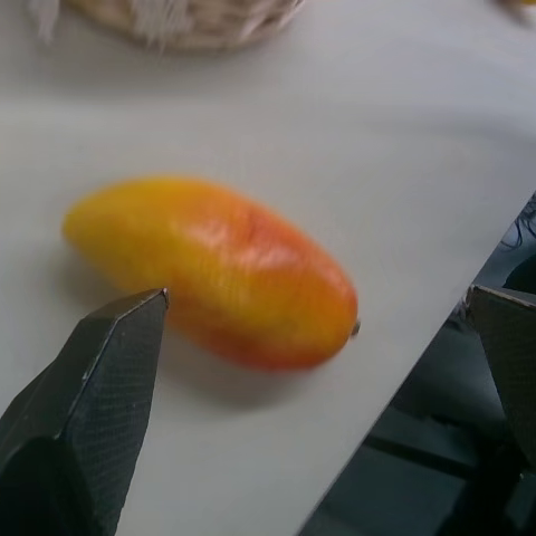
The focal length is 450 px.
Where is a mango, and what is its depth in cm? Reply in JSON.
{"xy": [213, 273], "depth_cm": 14.6}
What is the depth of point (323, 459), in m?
0.18
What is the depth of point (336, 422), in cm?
18.8
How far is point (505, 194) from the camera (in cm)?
30.7
